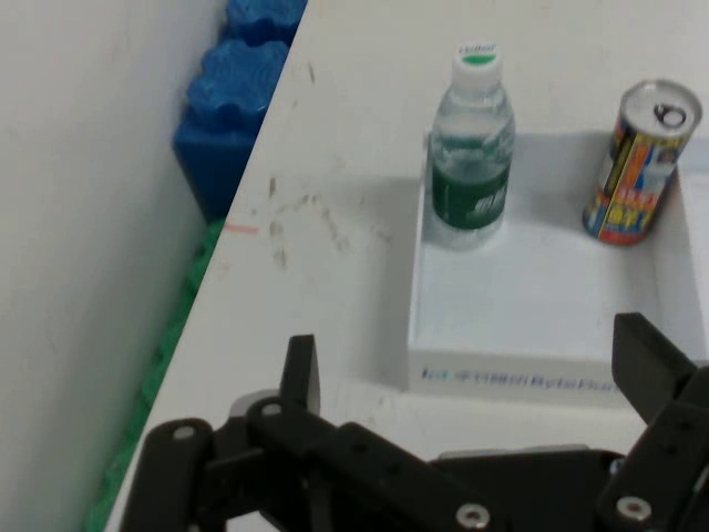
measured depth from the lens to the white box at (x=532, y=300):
53.8 centimetres
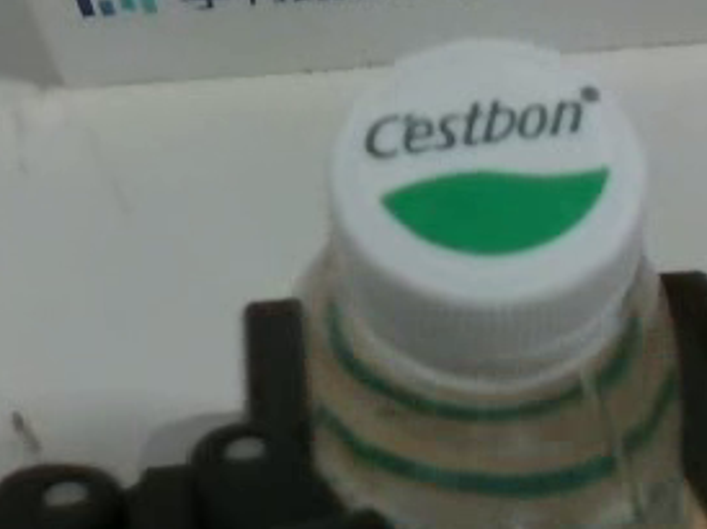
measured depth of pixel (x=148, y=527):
14.2 centimetres
